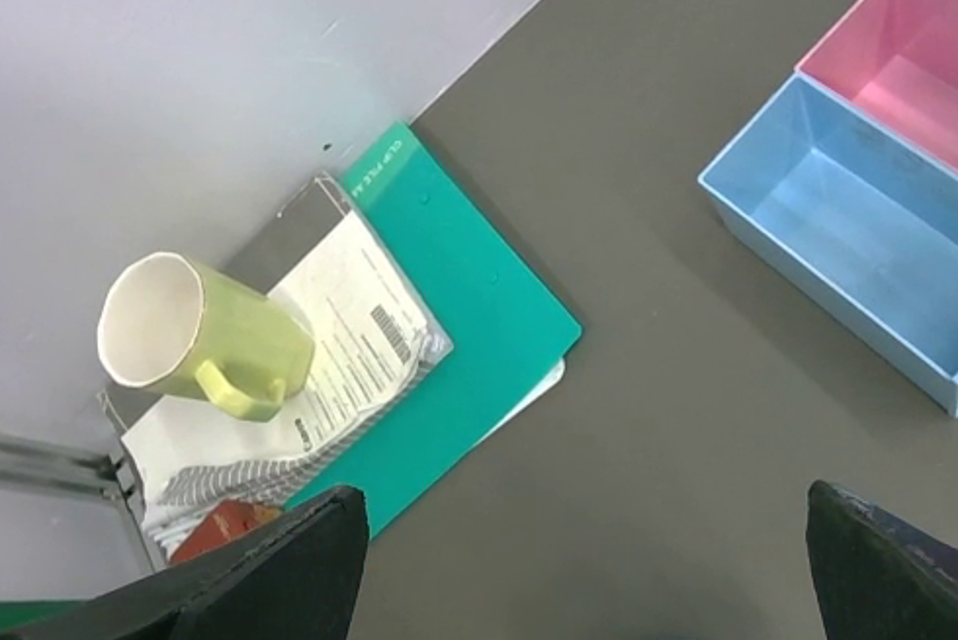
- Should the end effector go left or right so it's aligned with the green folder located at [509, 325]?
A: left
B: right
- A
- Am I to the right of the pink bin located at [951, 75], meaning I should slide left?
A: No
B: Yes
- A
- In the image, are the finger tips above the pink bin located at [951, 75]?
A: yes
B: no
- B
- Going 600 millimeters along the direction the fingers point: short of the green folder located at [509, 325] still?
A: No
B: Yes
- A
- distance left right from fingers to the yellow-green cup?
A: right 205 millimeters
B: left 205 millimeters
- B
